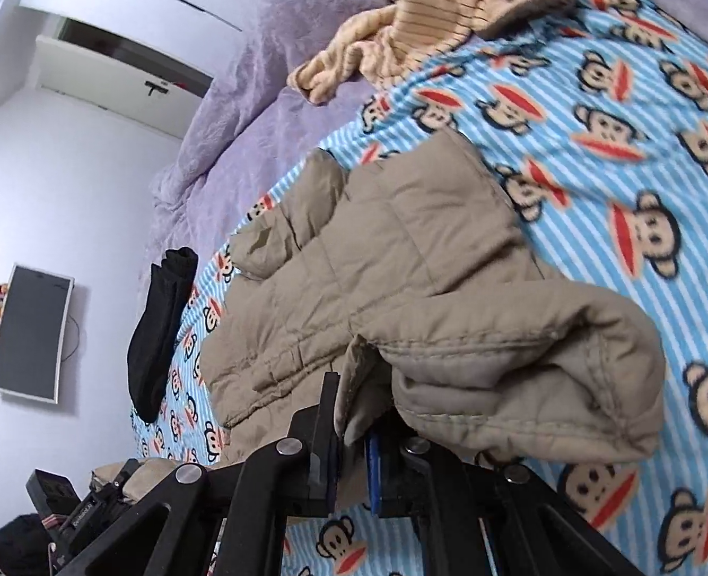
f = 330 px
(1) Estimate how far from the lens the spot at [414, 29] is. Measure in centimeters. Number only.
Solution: 38.4
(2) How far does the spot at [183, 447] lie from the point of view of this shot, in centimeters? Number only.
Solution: 60.8
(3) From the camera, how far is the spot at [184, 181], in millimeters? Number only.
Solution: 906
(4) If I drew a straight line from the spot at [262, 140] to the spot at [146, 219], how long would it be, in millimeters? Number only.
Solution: 1748
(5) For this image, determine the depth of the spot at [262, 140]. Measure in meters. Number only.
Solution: 0.681
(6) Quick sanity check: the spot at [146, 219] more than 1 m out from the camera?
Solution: yes
